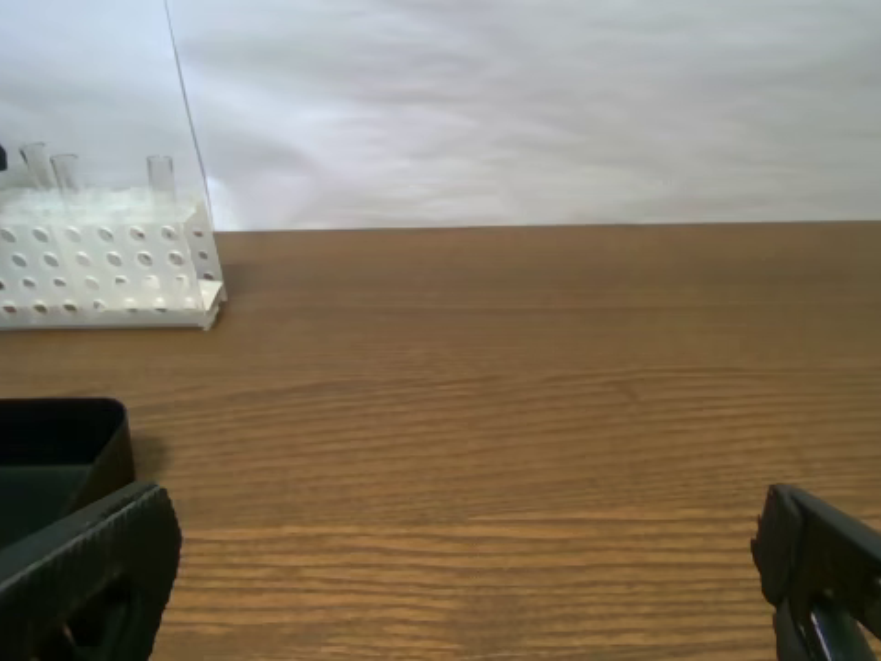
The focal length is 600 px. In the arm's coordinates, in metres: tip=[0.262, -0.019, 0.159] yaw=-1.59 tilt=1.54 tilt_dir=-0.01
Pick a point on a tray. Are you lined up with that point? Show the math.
Tray: pixel (10, 432)
Going straight down, the gripper lands: below the image
Offset right in the image ≈ -0.251 m
Offset up in the image ≈ 0.177 m
Image right, in the arm's axes = (cos(yaw), sin(yaw)) = (cos(-1.59), sin(-1.59)) = (-0.019, -1.000)
Image up, in the arm's axes = (-sin(yaw), cos(yaw)) = (1.000, -0.019)
Move = offset right × image right + offset up × image up = -0.251 × (-0.019, -1.000) + 0.177 × (1.000, -0.019) = (0.182, 0.248) m
Target = tip + move = (0.262, -0.019) + (0.182, 0.248) = (0.444, 0.229) m
Length of the move = √(0.182² + 0.248²) = 0.308 m
Lined up (within 0.02 m)? 0.308 ≥ 0.02, so no
